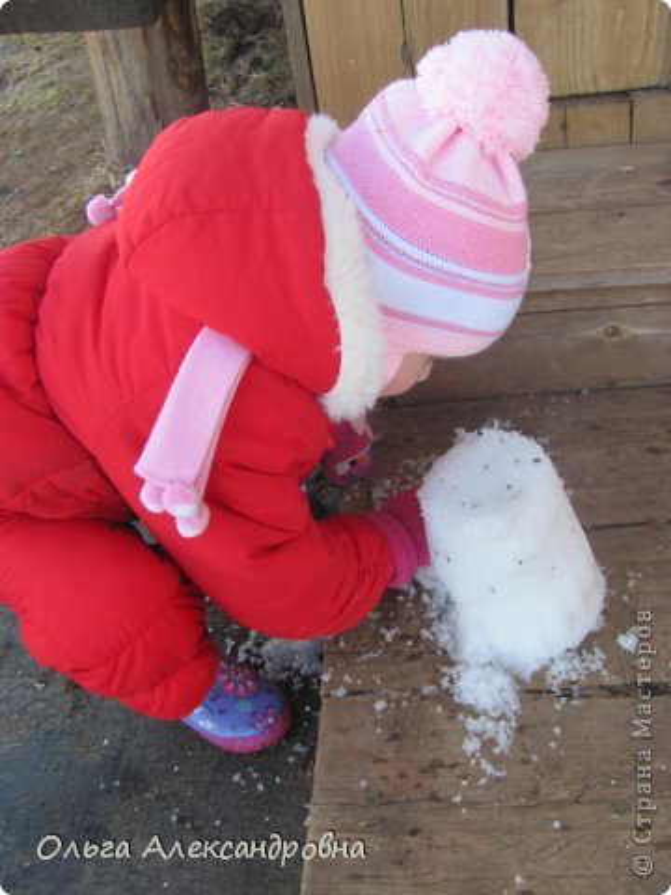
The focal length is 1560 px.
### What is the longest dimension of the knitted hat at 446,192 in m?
0.25

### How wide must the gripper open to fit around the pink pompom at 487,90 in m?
0.10

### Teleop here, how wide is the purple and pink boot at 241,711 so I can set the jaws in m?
0.08

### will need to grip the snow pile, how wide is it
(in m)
0.14

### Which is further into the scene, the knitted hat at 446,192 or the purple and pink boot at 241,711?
purple and pink boot

